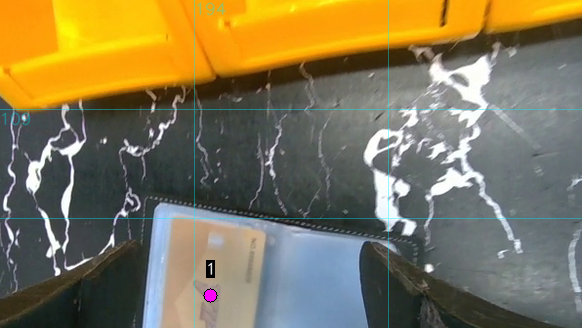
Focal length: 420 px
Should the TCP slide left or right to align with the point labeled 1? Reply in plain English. Hmm, left.
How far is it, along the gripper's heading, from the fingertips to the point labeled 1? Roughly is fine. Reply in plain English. 31 millimetres ahead.
